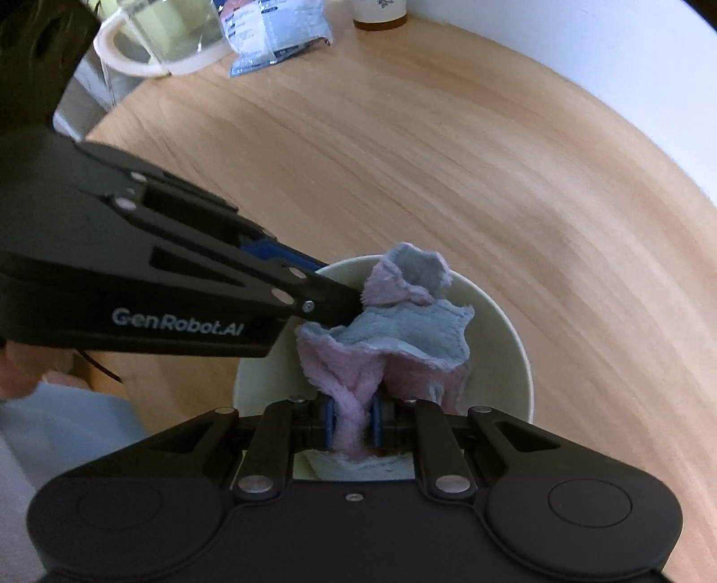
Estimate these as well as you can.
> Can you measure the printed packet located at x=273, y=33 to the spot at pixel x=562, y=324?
Roughly 39 cm.
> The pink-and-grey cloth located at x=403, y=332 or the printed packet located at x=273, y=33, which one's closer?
The pink-and-grey cloth.
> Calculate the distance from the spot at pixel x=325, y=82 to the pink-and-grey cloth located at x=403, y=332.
Roughly 28 cm.
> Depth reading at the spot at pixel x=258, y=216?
Roughly 24 cm.
